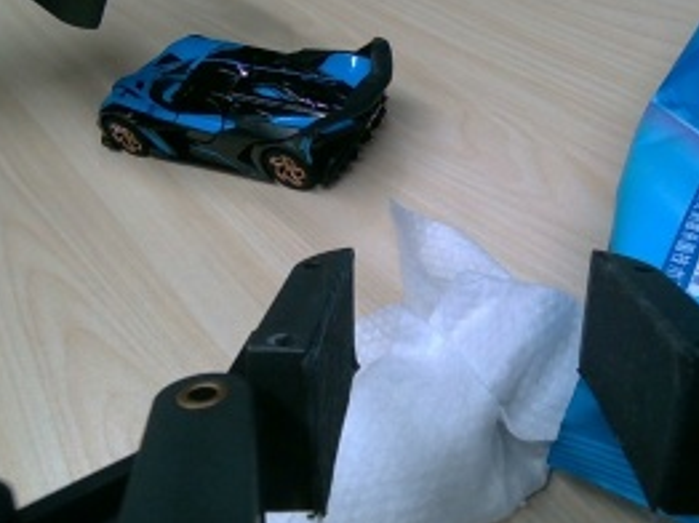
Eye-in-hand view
Query: Which way should I push the white tissue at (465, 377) to get it closer to the car: right or left, from the camera's view?
Result: left
Query: Suppose the white tissue stays put and the car gets nudged away from it. Seen from the camera, does the car slide left or right?
Result: left
Query: First claim: the car is closer to the camera than the white tissue. Second claim: the white tissue is closer to the camera than the car. Which should be rejected, the first claim or the second claim?
Result: the first claim
Query: Suppose the white tissue and the car were aligned directly in front of the lens, one behind the other. Which would be hidden, the white tissue or the car?
Result: the car
